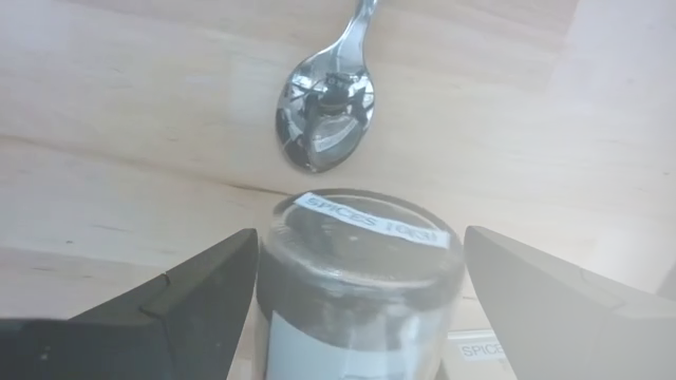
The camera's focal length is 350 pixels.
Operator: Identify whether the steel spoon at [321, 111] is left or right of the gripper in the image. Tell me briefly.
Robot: Should be left.
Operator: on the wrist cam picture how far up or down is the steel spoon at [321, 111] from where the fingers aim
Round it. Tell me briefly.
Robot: Nudge it 0.04m up.
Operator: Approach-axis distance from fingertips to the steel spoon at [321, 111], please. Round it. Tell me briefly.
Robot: 0.02m ahead.
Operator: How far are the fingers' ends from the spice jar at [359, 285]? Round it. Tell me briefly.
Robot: I estimate 0.03m.
